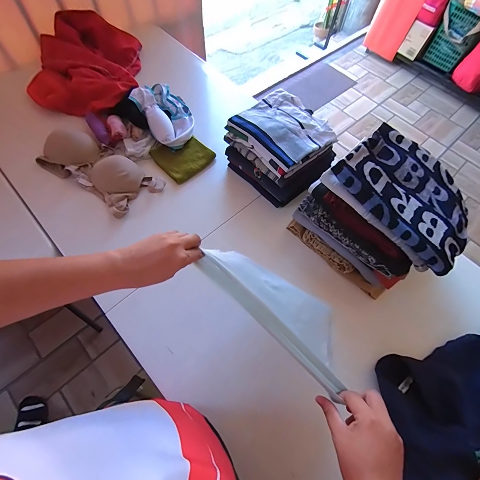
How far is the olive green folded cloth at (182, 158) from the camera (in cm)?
76.3
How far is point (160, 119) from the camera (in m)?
0.76
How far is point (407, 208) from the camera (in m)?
0.49
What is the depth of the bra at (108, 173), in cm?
70.3
